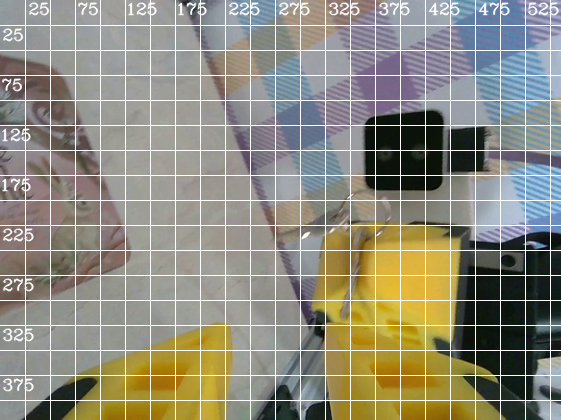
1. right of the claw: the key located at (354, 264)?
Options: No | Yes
Yes
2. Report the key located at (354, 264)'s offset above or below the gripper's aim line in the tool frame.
Up: 0.4in
